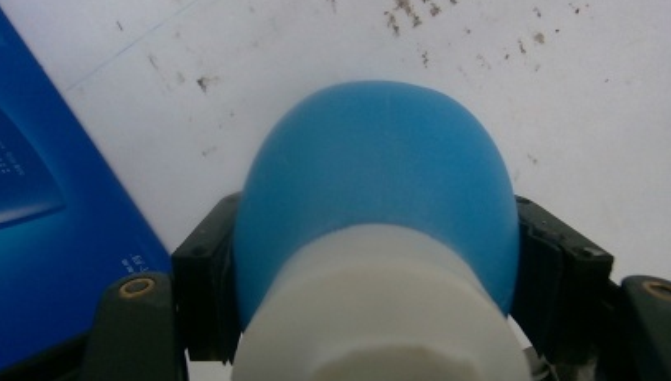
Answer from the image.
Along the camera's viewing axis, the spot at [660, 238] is twenty-two centimetres out.
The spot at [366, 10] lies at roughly twenty centimetres from the camera.
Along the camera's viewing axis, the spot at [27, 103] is twenty centimetres out.
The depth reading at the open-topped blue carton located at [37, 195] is eighteen centimetres.
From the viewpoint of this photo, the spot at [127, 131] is twenty-three centimetres away.
